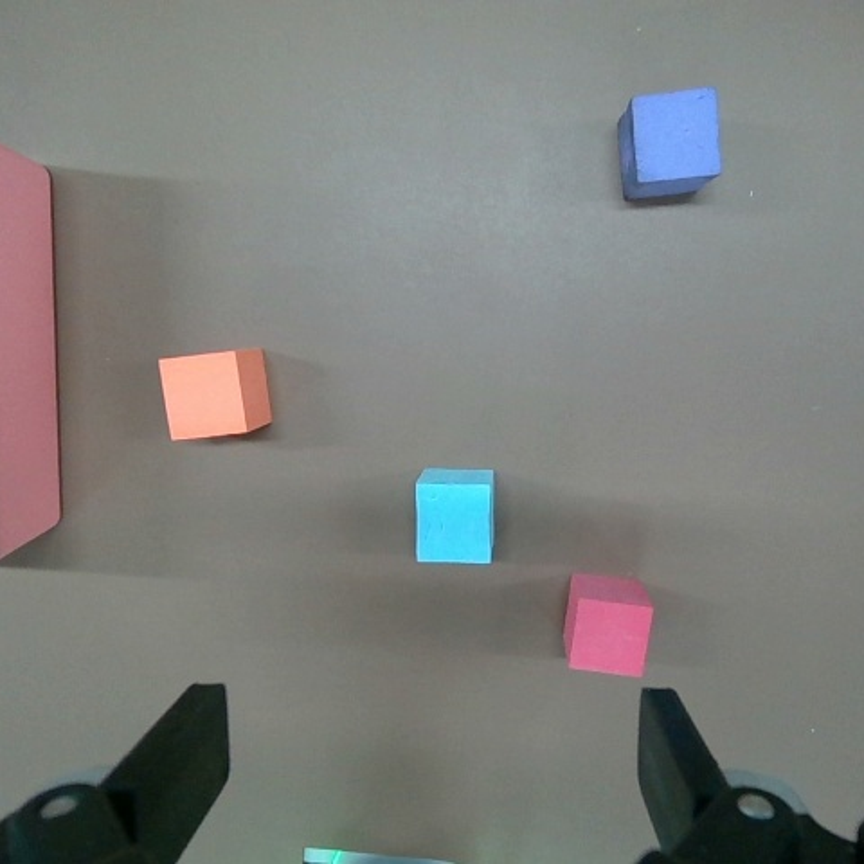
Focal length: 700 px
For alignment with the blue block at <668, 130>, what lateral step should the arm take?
right by 14.0 centimeters
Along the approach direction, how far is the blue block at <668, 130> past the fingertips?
approximately 34.1 centimeters
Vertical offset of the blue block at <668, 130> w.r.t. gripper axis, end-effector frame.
up by 24.8 centimeters
